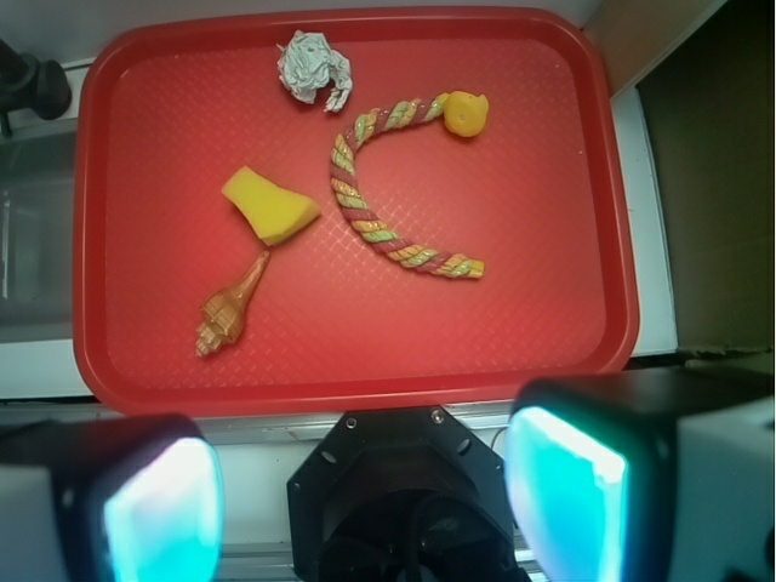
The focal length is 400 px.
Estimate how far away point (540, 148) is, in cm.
30.5
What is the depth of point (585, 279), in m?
0.30
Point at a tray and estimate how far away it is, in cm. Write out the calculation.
Position in the image: (412, 327)
Edges: (76, 226), (623, 193)
Size in the image = √((623 - 76)² + (226 - 193)²) = 548 px
Real size ≈ 41.3 cm
Distance from the camera = focal length × real size / size in the image = 400 × 41.3 / 548 = 30.1 cm
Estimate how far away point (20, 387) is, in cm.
29.5
